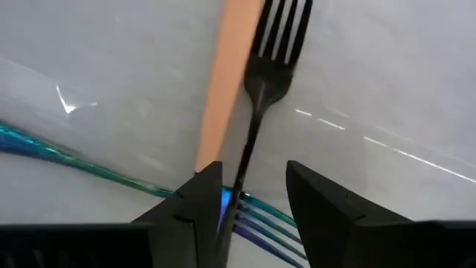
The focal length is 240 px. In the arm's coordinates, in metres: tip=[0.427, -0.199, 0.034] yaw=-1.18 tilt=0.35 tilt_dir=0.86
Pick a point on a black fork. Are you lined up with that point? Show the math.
Black fork: pixel (268, 76)
Going straight down, the gripper lands at: (264, 163)
Error right in the image ≈ 0.002 m
Error up in the image ≈ 0.048 m
Image right, in the arm's axes = (cos(yaw), sin(yaw)) = (cos(-1.18), sin(-1.18)) = (0.381, -0.925)
Image up, in the arm's axes = (-sin(yaw), cos(yaw)) = (0.925, 0.381)
Move = error right · image right + error up · image up = 0.002 · (0.381, -0.925) + 0.048 · (0.925, 0.381) = (0.045, 0.016) m
Goal = tip + move = (0.427, -0.199) + (0.045, 0.016) = (0.472, -0.183) m
Length of the move = √(0.045² + 0.016²) = 0.048 m
Lined up (within 0.02 m)? 0.048 ≥ 0.02, so no
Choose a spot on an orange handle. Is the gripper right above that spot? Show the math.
Orange handle: pixel (226, 82)
Going straight down, the gripper lands at: (264, 163)
Error right in the image ≈ -0.020 m
Error up in the image ≈ 0.044 m
Image right, in the arm's axes = (cos(yaw), sin(yaw)) = (cos(-1.18), sin(-1.18)) = (0.381, -0.925)
Image up, in the arm's axes = (-sin(yaw), cos(yaw)) = (0.925, 0.381)
Move = error right · image right + error up · image up = -0.020 · (0.381, -0.925) + 0.044 · (0.925, 0.381) = (0.033, 0.035) m
Goal = tip + move = (0.427, -0.199) + (0.033, 0.035) = (0.460, -0.164) m
Length of the move = √(0.033² + 0.035²) = 0.048 m
Lined up (within 0.02 m)? 0.048 ≥ 0.02, so no
